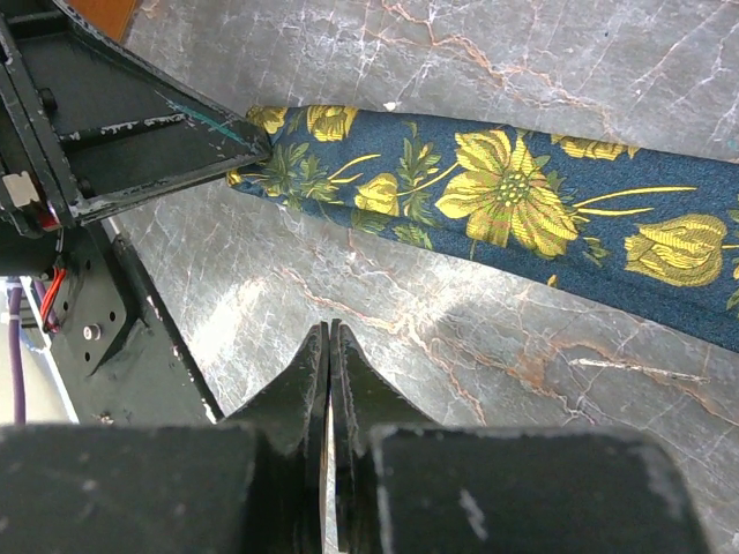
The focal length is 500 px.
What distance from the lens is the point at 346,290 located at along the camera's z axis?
0.200 m

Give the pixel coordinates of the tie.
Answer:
(542,214)

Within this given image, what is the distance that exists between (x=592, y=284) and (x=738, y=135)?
51 mm

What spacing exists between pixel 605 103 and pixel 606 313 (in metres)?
0.061

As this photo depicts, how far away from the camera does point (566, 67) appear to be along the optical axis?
154 millimetres

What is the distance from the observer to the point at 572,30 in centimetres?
15.3

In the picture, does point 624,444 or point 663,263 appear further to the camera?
point 663,263

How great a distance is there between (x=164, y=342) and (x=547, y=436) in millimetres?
265

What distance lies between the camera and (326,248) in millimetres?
205

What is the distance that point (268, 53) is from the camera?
0.221 m

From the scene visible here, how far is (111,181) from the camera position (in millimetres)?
168

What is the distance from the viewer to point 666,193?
12.9 centimetres

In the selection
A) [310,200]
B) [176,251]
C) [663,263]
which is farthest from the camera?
[176,251]

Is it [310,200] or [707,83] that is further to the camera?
[310,200]

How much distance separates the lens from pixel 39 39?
0.158 m

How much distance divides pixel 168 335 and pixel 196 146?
12.2 cm

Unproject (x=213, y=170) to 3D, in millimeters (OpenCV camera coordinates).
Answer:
(-60, -41, 188)

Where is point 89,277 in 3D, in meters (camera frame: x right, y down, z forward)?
(-0.170, 0.000, 0.291)
